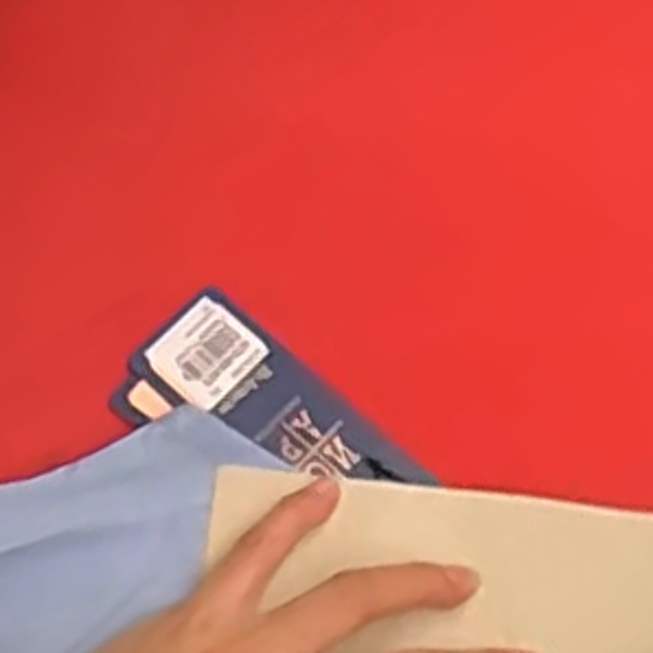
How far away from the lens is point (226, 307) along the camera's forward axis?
0.461m

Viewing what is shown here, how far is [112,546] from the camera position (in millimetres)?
412

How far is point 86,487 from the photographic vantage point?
41.5 centimetres

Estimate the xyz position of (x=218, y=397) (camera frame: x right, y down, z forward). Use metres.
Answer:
(-0.039, 0.025, 0.448)

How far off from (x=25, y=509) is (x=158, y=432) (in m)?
0.051

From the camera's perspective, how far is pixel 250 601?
15.59 inches

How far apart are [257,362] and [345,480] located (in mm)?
55

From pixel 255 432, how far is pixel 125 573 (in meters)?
0.068

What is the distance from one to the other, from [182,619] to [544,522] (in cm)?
13.0

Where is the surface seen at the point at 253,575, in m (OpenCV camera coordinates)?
(-0.023, 0.079, 0.400)

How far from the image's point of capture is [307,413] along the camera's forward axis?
449 mm

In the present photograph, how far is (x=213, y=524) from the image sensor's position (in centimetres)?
42.5

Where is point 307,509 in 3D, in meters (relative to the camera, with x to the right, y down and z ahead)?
(-0.006, 0.061, 0.421)

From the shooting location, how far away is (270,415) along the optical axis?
0.447 meters

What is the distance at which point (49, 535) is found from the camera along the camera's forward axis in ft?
1.333

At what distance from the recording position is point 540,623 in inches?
16.82

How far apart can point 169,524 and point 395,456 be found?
85 millimetres

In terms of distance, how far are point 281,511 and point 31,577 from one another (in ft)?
0.274
